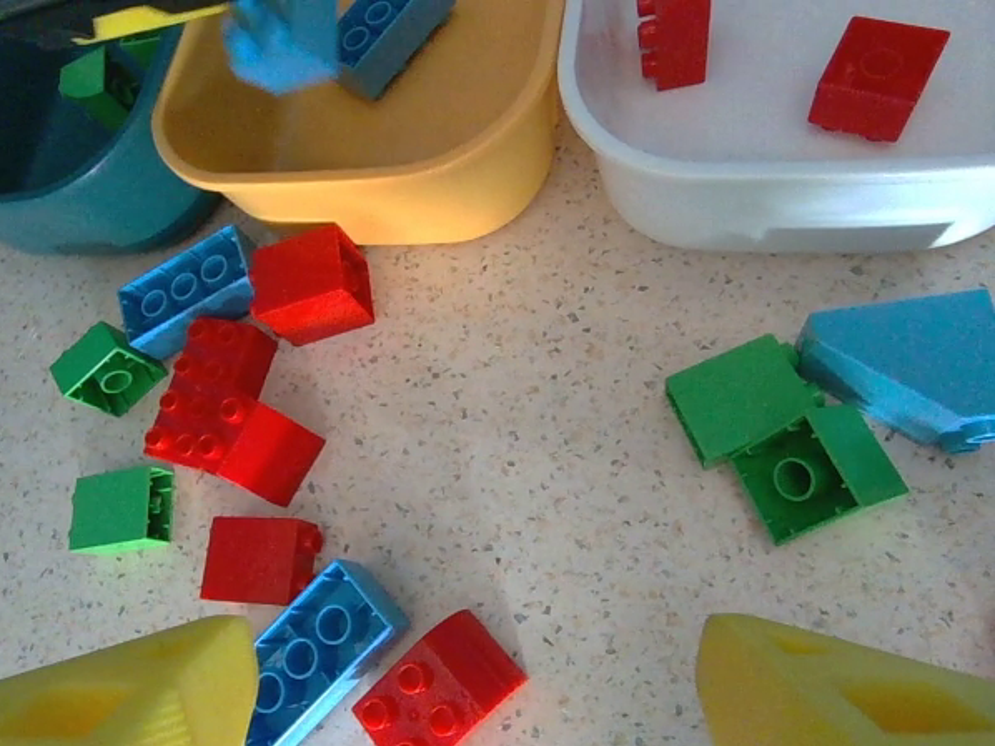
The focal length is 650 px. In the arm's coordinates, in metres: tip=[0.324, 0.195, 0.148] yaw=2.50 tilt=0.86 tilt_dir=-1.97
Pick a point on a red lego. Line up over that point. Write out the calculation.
Red lego: at (438, 693)
Going straight down, the gripper lands at: (582, 651)
Offset right in the picture ≈ -0.044 m
Offset up in the picture ≈ -0.012 m
Picture right, in the arm's axes = (cos(yaw), sin(yaw)) = (cos(2.50), sin(2.50)) = (-0.801, 0.598)
Picture up, in the arm's axes = (-sin(yaw), cos(yaw)) = (-0.598, -0.801)
Move = offset right × picture right + offset up × picture up = -0.044 × (-0.801, 0.598) + (-0.012) × (-0.598, -0.801) = (0.042, -0.017) m
Goal = tip + move = (0.324, 0.195) + (0.042, -0.017) = (0.366, 0.178) m
Distance to move = √(0.042² + (-0.017)²) = 0.045 m
Lined up before the move (within 0.02 m)? 0.045 ≥ 0.02, so no
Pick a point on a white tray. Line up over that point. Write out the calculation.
White tray: at (762, 185)
Going straight down, the gripper lands at: (582, 651)
Offset right in the picture ≈ 0.067 m
Offset up in the picture ≈ 0.124 m
Picture right, in the arm's axes = (cos(yaw), sin(yaw)) = (cos(2.50), sin(2.50)) = (-0.801, 0.598)
Picture up, in the arm's axes = (-sin(yaw), cos(yaw)) = (-0.598, -0.801)
Move = offset right × picture right + offset up × picture up = 0.067 × (-0.801, 0.598) + 0.124 × (-0.598, -0.801) = (-0.128, -0.059) m
Goal = tip + move = (0.324, 0.195) + (-0.128, -0.059) = (0.196, 0.136) m
Distance to move = √((-0.128)² + (-0.059)²) = 0.141 m
Lined up before the move (within 0.02 m)? 0.141 ≥ 0.02, so no
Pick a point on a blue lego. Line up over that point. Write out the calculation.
Blue lego: at (321, 655)
Going straight down, the gripper lands at: (582, 651)
Offset right in the picture ≈ -0.084 m
Offset up in the picture ≈ -0.001 m
Picture right, in the arm's axes = (cos(yaw), sin(yaw)) = (cos(2.50), sin(2.50)) = (-0.801, 0.598)
Picture up, in the arm's axes = (-sin(yaw), cos(yaw)) = (-0.598, -0.801)
Move = offset right × picture right + offset up × picture up = -0.084 × (-0.801, 0.598) + (-0.001) × (-0.598, -0.801) = (0.068, -0.049) m
Goal = tip + move = (0.324, 0.195) + (0.068, -0.049) = (0.392, 0.146) m
Distance to move = √(0.068² + (-0.049)²) = 0.084 m
Lined up before the move (within 0.02 m)? 0.084 ≥ 0.02, so no
